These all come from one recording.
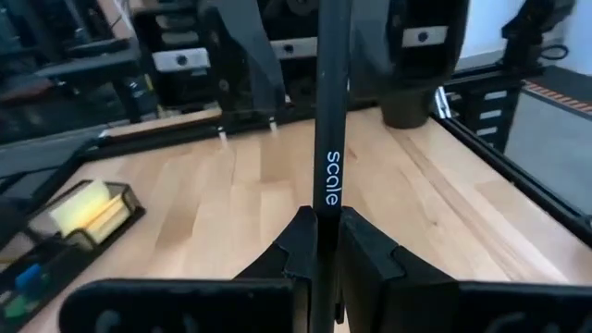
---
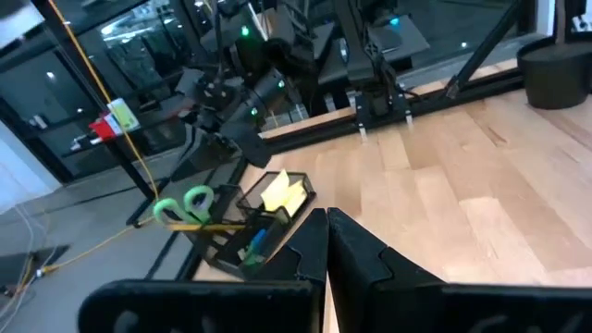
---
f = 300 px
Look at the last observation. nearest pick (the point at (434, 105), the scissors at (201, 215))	scissors at (201, 215)
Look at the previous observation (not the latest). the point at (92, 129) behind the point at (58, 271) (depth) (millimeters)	2835
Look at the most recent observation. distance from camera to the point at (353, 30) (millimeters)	587
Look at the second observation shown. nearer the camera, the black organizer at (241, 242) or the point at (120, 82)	black organizer at (241, 242)
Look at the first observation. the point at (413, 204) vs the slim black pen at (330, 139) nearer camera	slim black pen at (330, 139)
